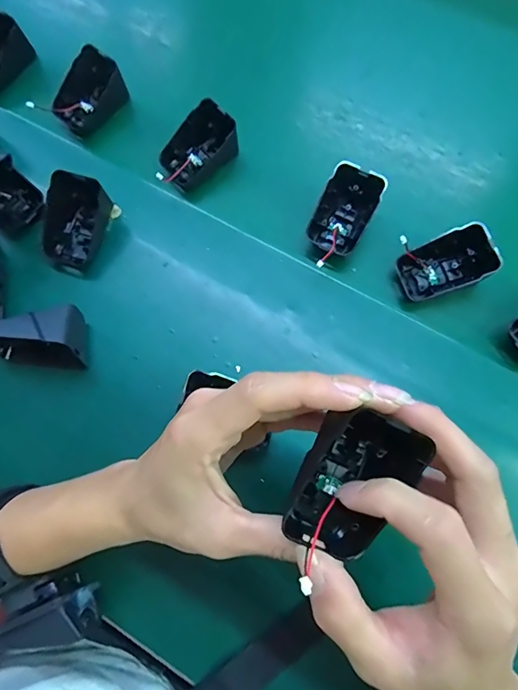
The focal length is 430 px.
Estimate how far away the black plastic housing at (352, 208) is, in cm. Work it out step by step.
Edge pixels: (364, 170), (324, 252)
Real size ~ 7.6 cm
Size in the image = sqrt((364 - 324)**2 + (252 - 170)**2) = 91 px
Distance from the camera = focal length * real size / size in the image = 430 * 7.6 / 91 = 35.9 cm
